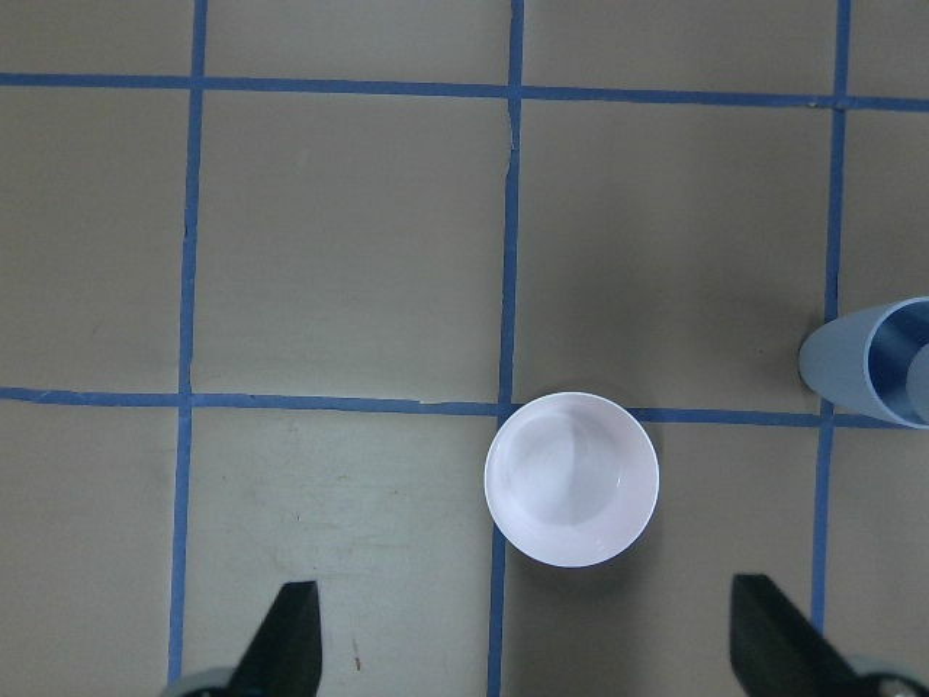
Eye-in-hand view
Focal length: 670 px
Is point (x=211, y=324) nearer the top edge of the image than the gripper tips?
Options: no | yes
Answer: yes
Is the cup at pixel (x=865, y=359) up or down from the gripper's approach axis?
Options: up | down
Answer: up
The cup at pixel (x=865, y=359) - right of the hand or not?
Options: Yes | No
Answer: Yes
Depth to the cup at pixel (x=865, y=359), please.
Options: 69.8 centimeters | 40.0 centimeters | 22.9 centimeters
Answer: 40.0 centimeters
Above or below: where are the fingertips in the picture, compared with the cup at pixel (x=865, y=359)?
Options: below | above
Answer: below
